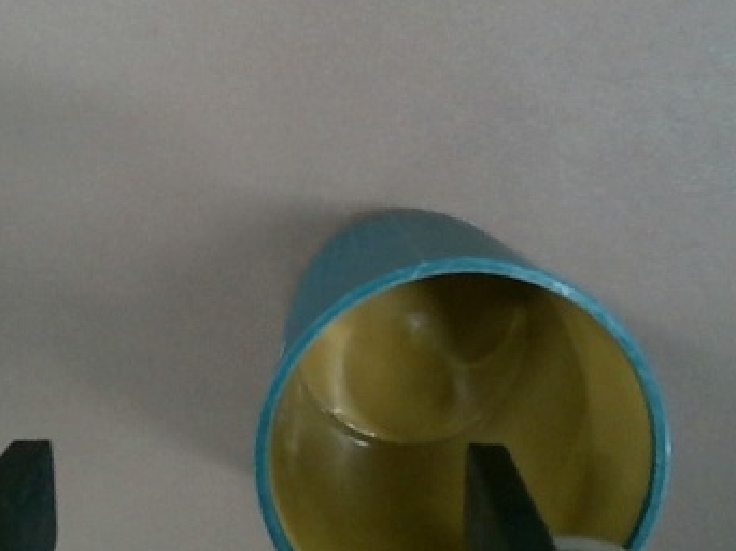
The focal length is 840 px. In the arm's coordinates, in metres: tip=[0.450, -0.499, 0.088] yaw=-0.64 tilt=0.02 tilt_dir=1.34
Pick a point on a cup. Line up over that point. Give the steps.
Cup: pixel (465, 384)
Spot straight below the gripper: (258, 499)
Error right in the image ≈ 0.058 m
Error up in the image ≈ -0.006 m, after correcting for the viewing angle (in raw pixels, the point is above the landing spot)
Image right, in the arm's axes = (cos(yaw), sin(yaw)) = (cos(-0.64), sin(-0.64)) = (0.802, -0.597)
Image up, in the arm's axes = (-sin(yaw), cos(yaw)) = (0.597, 0.802)
Move = error right × image right + error up × image up = 0.058 × (0.802, -0.597) + (-0.006) × (0.597, 0.802) = (0.043, -0.039) m
Goal = tip + move = (0.450, -0.499) + (0.043, -0.039) = (0.493, -0.538) m
Length of the move = √(0.043² + (-0.039)²) = 0.058 m
Lined up to begin with (within 0.02 m)? 0.058 ≥ 0.02, so no
